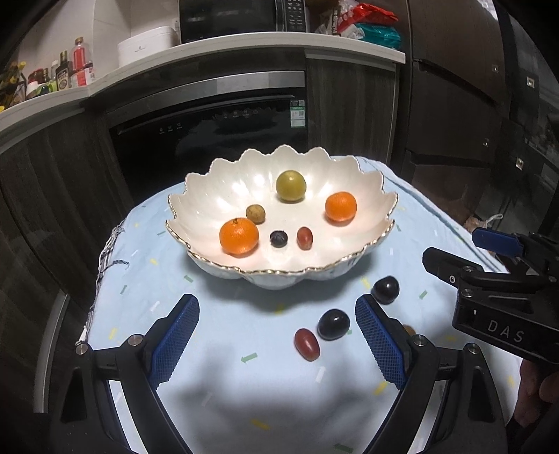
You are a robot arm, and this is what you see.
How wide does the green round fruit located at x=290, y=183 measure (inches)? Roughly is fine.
2
